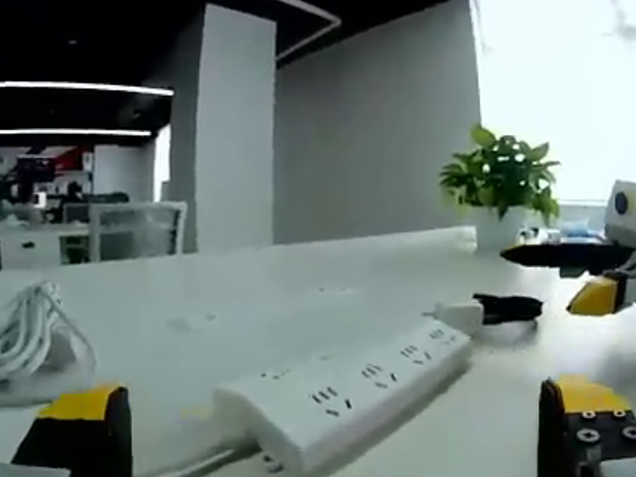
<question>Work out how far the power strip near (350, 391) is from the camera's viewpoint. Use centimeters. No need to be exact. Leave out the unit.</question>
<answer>22</answer>
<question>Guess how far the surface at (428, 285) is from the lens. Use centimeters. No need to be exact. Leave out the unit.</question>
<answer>61</answer>
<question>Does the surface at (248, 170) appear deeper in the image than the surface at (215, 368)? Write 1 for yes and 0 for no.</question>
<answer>1</answer>
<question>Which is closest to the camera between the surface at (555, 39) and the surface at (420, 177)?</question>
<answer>surface at (555, 39)</answer>
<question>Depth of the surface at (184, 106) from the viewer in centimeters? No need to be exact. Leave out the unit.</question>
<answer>280</answer>
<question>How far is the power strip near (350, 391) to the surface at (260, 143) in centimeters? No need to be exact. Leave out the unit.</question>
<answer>301</answer>
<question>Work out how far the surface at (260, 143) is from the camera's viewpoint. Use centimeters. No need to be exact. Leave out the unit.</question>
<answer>304</answer>
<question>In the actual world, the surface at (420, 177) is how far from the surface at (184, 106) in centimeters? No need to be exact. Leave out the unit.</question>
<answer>201</answer>
